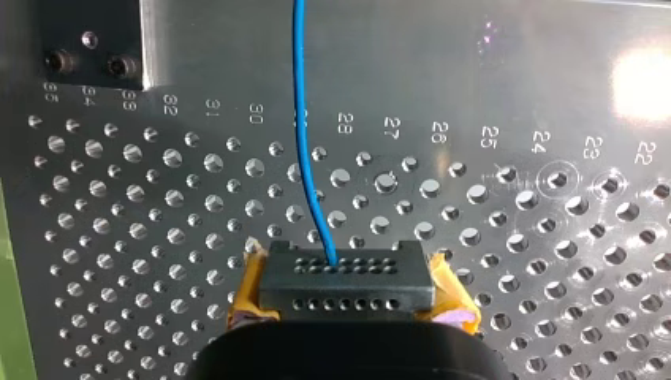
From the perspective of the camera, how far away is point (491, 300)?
0.220 meters

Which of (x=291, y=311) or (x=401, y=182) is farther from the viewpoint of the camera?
(x=401, y=182)

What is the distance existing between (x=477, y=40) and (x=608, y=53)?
48 millimetres

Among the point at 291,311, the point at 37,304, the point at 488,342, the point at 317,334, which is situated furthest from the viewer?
the point at 37,304

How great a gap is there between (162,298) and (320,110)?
0.132 metres

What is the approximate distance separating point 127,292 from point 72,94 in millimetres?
103

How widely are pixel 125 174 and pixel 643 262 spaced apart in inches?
9.33

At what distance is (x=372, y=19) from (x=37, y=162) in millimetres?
177

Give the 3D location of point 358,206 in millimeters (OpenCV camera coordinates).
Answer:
(10, 1, 218)

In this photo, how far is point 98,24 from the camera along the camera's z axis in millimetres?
205

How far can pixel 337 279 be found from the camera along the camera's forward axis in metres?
0.107

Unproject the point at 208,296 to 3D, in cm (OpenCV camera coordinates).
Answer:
(-6.7, 4.8, 24.6)

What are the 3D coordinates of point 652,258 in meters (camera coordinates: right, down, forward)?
(0.133, 0.023, 0.202)

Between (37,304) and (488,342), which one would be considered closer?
(488,342)

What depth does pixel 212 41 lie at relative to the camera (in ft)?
0.667

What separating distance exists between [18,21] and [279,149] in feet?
0.432

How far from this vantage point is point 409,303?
0.345ft

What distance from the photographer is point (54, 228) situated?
0.816ft

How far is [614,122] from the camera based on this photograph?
0.187 meters

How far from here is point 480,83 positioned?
0.191 m

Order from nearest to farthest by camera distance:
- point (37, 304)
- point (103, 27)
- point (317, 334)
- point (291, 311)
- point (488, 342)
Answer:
1. point (317, 334)
2. point (291, 311)
3. point (103, 27)
4. point (488, 342)
5. point (37, 304)

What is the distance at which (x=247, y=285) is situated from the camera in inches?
4.50

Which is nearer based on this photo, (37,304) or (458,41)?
(458,41)
